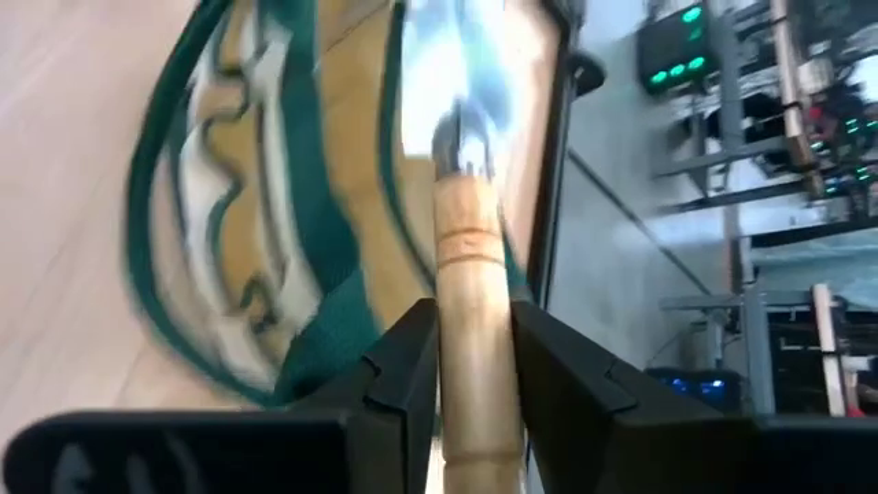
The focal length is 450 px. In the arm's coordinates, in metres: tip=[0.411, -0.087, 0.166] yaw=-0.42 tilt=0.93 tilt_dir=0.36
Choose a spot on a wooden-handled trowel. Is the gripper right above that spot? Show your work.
Wooden-handled trowel: pixel (469, 261)
Spot straight below the gripper: (230, 338)
Offset right in the picture ≈ -0.013 m (measured in the arm's xy plane; from this camera angle, the point appears right of the landing spot)
Offset up in the picture ≈ 0.012 m
Picture right, in the arm's axes = (cos(yaw), sin(yaw)) = (cos(-0.42), sin(-0.42)) = (0.913, -0.408)
Picture up, in the arm's axes = (-sin(yaw), cos(yaw)) = (0.408, 0.913)
Move = offset right × picture right + offset up × picture up = -0.013 × (0.913, -0.408) + 0.012 × (0.408, 0.913) = (-0.007, 0.016) m
Target = tip + move = (0.411, -0.087) + (-0.007, 0.016) = (0.404, -0.071) m
Length of the move = √((-0.007)² + 0.016²) = 0.017 m
Lined up (within 0.02 m)? 0.017 < 0.02, so yes
